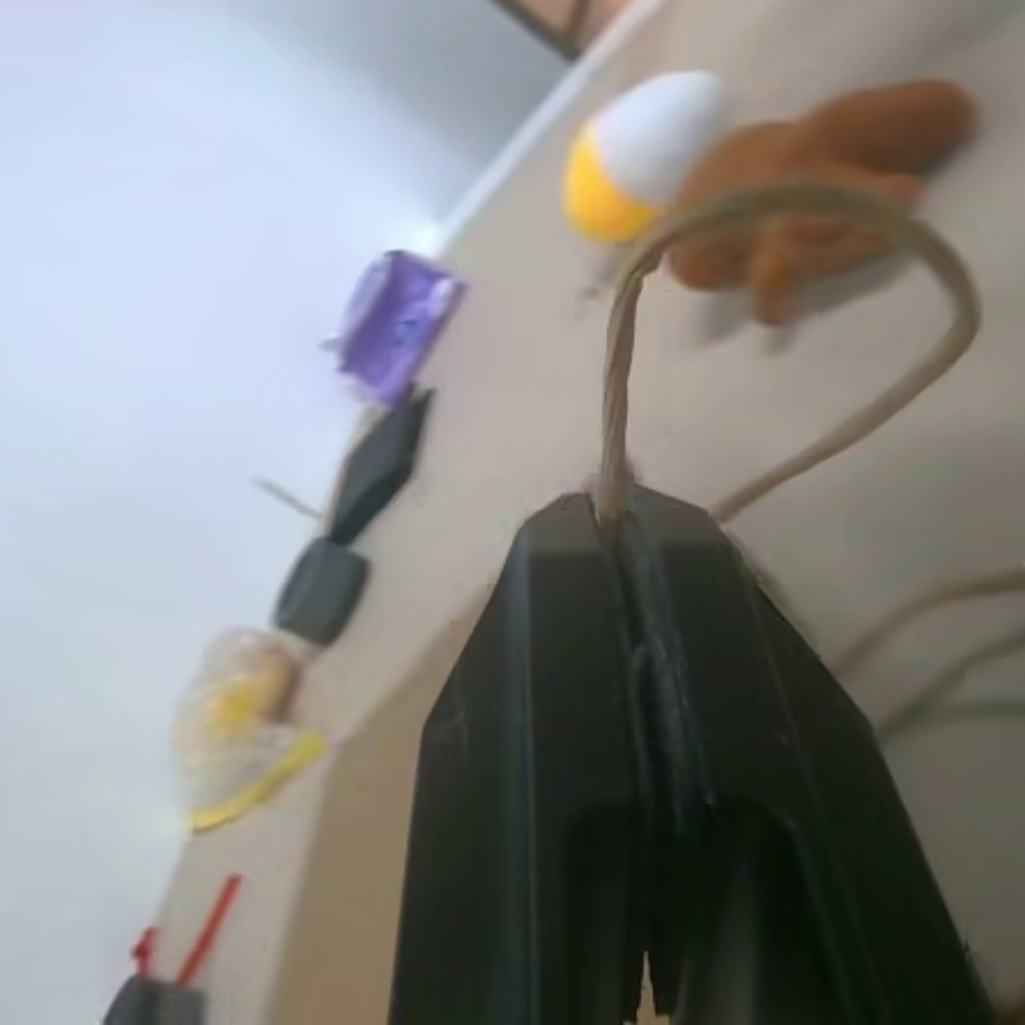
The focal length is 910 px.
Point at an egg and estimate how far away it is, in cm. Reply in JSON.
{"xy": [633, 157], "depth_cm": 40.8}
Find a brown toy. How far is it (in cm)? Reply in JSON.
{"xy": [883, 139], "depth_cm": 27.4}
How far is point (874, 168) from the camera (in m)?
0.28
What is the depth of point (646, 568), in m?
0.07
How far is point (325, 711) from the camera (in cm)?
51.9
